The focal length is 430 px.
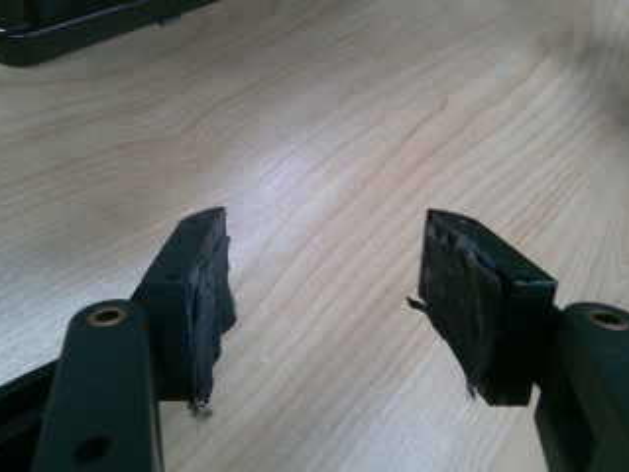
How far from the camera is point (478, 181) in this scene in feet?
0.719

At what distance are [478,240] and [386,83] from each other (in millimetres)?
153

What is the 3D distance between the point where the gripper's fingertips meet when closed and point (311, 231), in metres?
0.055

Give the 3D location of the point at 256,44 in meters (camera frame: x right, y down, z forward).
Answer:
(-0.027, -0.087, 0.192)

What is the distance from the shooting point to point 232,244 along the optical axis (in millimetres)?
150

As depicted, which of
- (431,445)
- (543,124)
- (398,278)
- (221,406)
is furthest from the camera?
(543,124)

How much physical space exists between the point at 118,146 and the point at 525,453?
0.627 feet

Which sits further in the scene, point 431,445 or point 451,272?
point 431,445

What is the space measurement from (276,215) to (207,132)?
42mm

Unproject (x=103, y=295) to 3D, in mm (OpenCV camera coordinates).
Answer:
(-65, 18, 126)

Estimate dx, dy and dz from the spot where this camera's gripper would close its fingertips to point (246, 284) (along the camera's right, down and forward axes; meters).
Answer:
(-0.025, 0.015, 0.035)

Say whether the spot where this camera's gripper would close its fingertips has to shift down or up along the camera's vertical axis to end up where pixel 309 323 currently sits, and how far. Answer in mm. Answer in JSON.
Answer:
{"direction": "down", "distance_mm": 29}

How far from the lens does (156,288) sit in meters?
0.070

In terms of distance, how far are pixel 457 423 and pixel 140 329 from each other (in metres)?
0.136

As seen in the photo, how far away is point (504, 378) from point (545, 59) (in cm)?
28.7

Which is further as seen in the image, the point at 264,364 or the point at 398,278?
the point at 398,278

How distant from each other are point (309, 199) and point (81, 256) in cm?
8.6

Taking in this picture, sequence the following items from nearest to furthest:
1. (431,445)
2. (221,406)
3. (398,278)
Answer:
1. (221,406)
2. (431,445)
3. (398,278)

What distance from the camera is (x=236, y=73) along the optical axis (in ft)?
0.592

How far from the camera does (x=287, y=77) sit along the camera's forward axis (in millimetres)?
193

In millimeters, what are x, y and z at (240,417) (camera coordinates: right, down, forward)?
(-23, 56, 130)

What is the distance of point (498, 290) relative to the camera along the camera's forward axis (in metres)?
0.075

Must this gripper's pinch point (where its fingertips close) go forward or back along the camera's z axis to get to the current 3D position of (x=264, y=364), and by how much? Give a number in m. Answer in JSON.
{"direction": "forward", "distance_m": 0.027}

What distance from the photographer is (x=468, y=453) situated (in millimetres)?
159

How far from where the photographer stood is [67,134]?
14.0 centimetres

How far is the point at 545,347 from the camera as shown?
0.076m

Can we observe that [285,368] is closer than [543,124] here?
Yes
